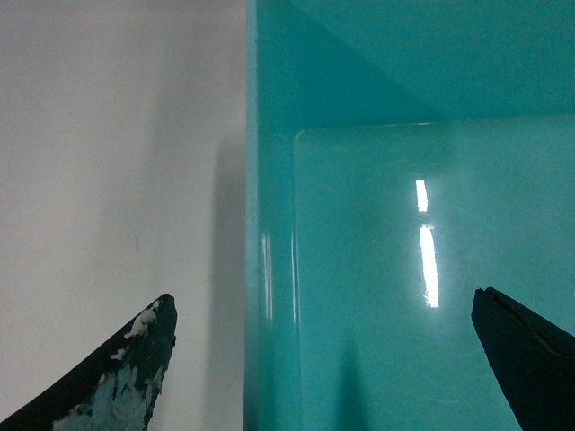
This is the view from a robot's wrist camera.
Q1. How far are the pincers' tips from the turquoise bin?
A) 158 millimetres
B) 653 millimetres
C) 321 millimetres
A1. A) 158 millimetres

